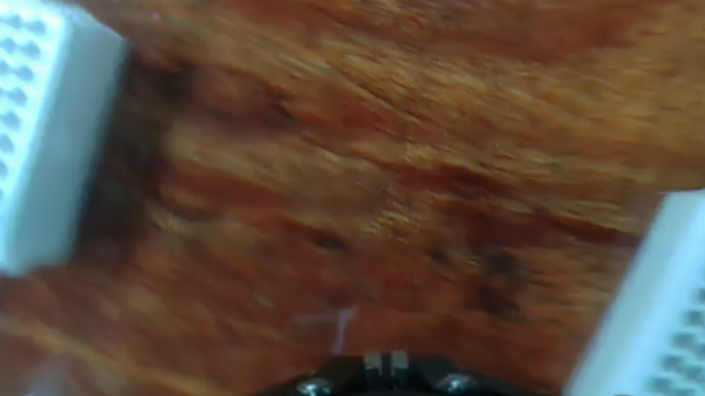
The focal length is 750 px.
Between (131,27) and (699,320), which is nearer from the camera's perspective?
(699,320)

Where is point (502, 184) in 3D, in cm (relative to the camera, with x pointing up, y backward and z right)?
(0.7, -36.8, 7.4)

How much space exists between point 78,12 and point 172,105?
67mm

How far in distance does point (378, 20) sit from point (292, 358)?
17.3 cm

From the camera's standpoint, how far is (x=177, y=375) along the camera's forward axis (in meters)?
0.379

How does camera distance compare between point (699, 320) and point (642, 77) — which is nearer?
point (699, 320)

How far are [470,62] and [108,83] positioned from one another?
0.592 feet

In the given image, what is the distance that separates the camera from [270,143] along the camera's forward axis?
0.377m

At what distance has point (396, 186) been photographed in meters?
0.372

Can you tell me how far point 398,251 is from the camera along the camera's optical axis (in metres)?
0.371

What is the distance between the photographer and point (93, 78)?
0.362 meters

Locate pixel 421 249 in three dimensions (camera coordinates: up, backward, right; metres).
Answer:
(-0.025, -0.370, 0.034)

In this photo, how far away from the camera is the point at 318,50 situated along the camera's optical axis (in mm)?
375

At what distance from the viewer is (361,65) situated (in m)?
0.374

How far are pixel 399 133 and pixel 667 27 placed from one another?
0.144 meters

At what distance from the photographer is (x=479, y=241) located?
368 mm

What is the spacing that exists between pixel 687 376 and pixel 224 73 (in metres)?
0.255

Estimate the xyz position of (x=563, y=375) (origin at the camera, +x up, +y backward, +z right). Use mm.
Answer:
(-86, -365, 103)

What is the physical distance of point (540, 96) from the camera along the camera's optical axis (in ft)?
1.202

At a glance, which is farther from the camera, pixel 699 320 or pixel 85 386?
pixel 85 386

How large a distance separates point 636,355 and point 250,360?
0.595ft
